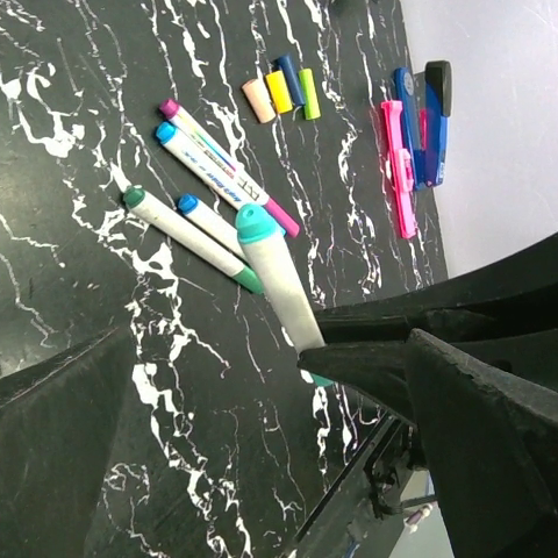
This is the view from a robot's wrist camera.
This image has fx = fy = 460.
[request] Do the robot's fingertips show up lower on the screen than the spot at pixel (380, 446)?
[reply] No.
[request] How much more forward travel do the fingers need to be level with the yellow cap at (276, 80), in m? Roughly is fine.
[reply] The yellow cap at (276, 80): 0.27 metres.
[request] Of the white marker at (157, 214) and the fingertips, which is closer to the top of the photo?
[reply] The white marker at (157, 214) is closer to the top edge than the fingertips.
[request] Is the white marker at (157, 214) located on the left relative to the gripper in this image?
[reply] Yes
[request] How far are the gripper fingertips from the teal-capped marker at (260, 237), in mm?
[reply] I estimate 35 millimetres.
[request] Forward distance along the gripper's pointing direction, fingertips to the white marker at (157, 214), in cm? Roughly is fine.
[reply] 11 centimetres forward.
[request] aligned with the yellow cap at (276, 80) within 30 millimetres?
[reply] No
